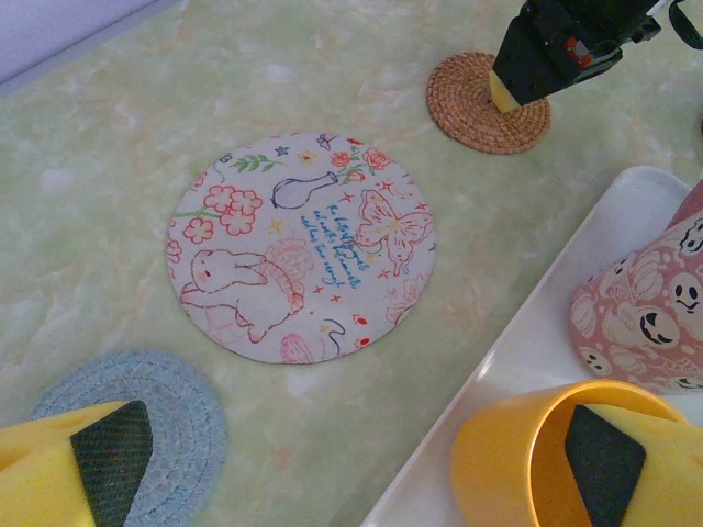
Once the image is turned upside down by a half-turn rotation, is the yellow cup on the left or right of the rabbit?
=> Left
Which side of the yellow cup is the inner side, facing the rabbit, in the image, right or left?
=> Left
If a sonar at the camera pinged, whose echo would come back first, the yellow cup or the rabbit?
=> The yellow cup
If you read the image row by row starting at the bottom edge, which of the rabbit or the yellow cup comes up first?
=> The yellow cup
